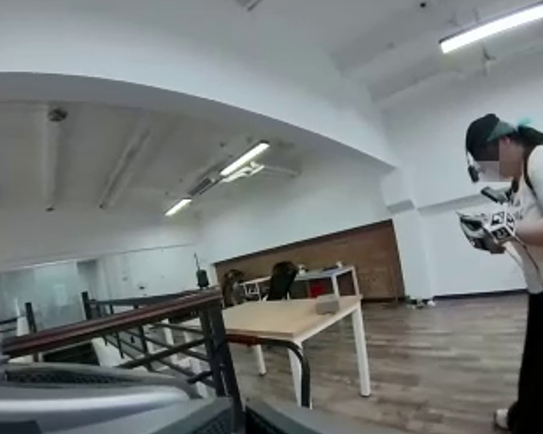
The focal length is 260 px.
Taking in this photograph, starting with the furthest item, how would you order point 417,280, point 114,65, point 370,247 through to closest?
point 370,247 > point 417,280 > point 114,65

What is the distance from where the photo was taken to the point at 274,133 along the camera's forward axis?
90.16 inches

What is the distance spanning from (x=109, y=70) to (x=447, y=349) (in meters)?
3.349

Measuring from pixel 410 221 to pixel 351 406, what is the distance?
3.316m

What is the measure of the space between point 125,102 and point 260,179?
4967mm

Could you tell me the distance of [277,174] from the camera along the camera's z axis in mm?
5622

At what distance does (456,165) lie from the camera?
366.8 centimetres

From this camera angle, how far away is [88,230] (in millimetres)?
5560

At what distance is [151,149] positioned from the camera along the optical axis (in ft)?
14.423

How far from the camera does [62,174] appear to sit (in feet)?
13.794

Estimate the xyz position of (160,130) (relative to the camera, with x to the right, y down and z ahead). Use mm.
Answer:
(-1701, -1416, 3926)

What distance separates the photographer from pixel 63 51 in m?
0.998

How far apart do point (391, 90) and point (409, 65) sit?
45.0cm

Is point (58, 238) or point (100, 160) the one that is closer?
point (100, 160)

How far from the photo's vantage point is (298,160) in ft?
18.463

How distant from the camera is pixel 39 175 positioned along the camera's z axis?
157.69 inches

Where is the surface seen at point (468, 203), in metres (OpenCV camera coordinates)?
(2.948, -0.296, 3.613)

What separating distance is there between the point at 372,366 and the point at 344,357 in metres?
0.406

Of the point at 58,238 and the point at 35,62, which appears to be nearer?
the point at 35,62

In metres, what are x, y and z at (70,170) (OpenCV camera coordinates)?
(-3.733, -1.037, 4.215)

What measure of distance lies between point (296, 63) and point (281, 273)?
7.929 ft

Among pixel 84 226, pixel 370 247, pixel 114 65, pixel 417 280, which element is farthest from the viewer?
pixel 84 226

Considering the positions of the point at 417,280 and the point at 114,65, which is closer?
the point at 114,65
